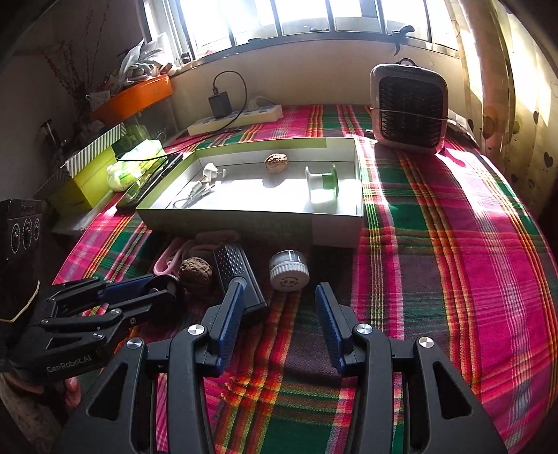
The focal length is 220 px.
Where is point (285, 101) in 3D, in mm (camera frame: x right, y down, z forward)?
(23, -377, 529)

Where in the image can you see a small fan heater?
(409,108)

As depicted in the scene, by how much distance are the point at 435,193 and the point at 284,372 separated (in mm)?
236

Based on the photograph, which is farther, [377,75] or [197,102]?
[197,102]

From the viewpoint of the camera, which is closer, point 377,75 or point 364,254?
point 364,254

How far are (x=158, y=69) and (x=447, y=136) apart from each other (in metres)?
0.759

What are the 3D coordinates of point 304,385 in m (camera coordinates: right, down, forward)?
(0.016, 0.091, 0.106)

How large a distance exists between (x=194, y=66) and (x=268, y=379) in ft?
2.500

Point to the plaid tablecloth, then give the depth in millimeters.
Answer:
[453,244], 148 millimeters

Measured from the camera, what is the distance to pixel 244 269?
0.491ft

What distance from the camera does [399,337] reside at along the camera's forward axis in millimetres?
113

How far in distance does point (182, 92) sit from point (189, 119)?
104mm

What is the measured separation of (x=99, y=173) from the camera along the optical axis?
37.2 cm

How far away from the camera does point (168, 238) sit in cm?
22.4

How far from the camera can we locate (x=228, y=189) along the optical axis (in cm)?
26.4

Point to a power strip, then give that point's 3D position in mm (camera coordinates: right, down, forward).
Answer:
(236,118), at (-99, -278, 459)

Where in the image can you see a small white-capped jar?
[288,270]

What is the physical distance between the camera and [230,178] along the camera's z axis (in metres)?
0.282

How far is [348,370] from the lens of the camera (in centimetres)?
6.4

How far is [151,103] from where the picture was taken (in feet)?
1.447

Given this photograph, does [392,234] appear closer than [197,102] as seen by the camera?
Yes
